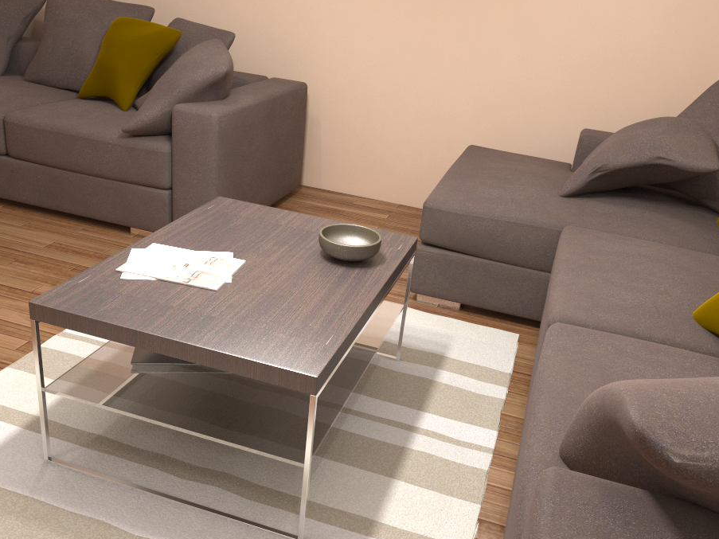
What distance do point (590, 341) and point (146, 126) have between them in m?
2.52

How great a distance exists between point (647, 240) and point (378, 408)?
141 cm

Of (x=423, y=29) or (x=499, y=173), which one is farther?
(x=423, y=29)

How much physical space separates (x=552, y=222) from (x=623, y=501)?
2.13m

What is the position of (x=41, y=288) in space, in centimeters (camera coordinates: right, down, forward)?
(-145, 9, 323)

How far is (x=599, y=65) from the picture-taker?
4205 millimetres

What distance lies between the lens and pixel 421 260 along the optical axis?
3397 millimetres

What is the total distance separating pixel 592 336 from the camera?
2.13m

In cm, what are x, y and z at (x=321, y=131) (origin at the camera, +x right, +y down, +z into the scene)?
(-26, -95, 488)

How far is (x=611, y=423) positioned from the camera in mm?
1199

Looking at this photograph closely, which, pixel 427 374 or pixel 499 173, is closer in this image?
pixel 427 374

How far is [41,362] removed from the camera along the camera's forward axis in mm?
2047

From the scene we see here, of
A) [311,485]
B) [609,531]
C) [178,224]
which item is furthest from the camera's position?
[178,224]

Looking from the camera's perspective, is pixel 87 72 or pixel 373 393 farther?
pixel 87 72

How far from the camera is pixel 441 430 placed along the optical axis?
2.53 metres

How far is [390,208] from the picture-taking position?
4.79 m

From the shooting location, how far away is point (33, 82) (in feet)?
15.1

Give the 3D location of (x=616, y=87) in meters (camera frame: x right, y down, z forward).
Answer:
(1.54, -1.09, 4.22)

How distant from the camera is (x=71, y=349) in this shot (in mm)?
2767

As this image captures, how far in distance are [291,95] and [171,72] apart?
2.84 ft

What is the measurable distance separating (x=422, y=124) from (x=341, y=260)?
7.99 ft

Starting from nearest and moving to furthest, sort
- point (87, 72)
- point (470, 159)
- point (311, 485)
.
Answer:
point (311, 485) < point (470, 159) < point (87, 72)

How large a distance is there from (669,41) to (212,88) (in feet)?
8.51
